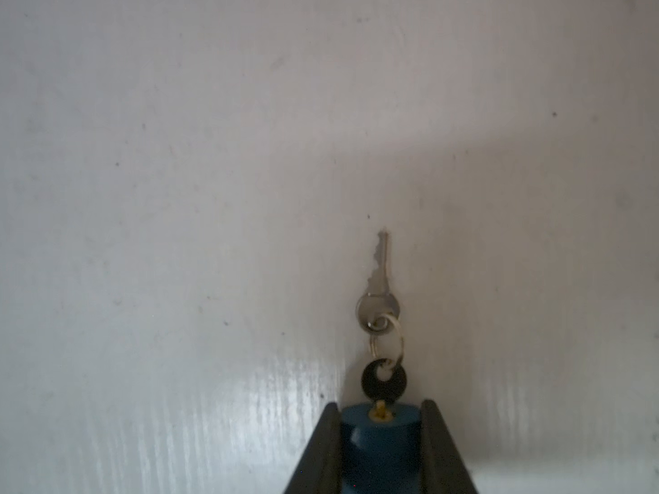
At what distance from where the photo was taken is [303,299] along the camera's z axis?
0.102 metres

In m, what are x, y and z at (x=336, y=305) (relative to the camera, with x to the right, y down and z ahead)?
(0.003, 0.018, 0.100)

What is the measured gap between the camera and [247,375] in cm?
10.8

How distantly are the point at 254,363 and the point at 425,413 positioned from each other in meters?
0.058

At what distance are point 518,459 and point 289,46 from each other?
5.58 inches

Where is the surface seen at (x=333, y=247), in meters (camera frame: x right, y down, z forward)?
(0.002, 0.000, 0.098)

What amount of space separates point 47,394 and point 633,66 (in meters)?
0.213

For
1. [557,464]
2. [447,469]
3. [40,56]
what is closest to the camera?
[447,469]

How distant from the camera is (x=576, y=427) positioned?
8.4 cm

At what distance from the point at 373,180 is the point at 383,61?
0.108 ft

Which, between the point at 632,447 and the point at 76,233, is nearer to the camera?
the point at 632,447

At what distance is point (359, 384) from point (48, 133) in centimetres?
12.7

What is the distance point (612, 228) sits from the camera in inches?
3.03

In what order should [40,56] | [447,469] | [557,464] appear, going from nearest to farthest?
[447,469] → [557,464] → [40,56]

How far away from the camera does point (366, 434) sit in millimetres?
83

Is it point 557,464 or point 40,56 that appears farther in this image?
point 40,56

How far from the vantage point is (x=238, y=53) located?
9.9cm

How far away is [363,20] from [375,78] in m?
0.016

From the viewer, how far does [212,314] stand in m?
0.108

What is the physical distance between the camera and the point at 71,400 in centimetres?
12.3

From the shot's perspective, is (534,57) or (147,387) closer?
(534,57)

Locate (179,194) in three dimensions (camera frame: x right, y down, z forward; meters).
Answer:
(-0.046, -0.016, 0.107)

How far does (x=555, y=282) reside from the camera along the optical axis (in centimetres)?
8.2
